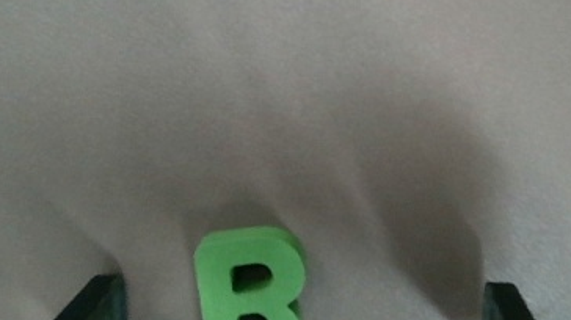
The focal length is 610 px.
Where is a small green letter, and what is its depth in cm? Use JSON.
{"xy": [250, 269], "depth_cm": 14.6}
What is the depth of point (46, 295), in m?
0.144
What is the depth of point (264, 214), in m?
0.147
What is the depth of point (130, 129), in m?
0.142
